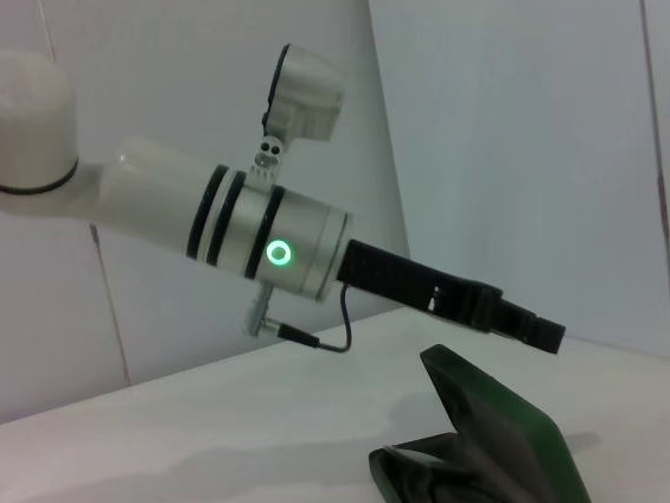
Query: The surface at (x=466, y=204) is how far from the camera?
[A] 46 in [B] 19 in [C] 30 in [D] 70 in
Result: C
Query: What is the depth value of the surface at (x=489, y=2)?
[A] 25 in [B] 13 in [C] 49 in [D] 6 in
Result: A
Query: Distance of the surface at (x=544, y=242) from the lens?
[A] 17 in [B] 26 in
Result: B
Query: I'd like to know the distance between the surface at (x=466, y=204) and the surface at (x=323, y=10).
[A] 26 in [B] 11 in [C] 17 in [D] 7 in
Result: B
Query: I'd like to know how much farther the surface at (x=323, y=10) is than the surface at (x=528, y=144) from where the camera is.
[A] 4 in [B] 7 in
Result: B
